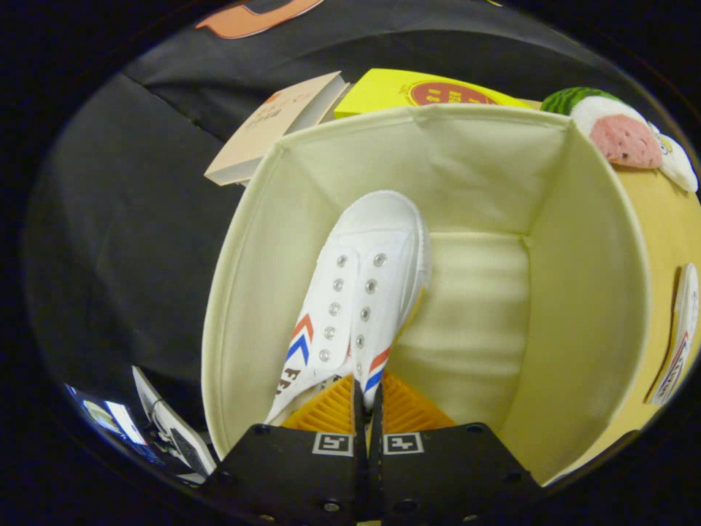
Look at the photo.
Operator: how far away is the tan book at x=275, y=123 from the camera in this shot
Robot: 25.1cm
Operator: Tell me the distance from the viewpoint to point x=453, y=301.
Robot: 20.3cm
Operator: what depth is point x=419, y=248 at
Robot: 12.0cm
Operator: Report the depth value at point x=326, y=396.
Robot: 10.1cm
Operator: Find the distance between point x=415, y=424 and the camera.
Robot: 7.3cm
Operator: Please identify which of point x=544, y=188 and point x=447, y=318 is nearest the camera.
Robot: Point x=544, y=188
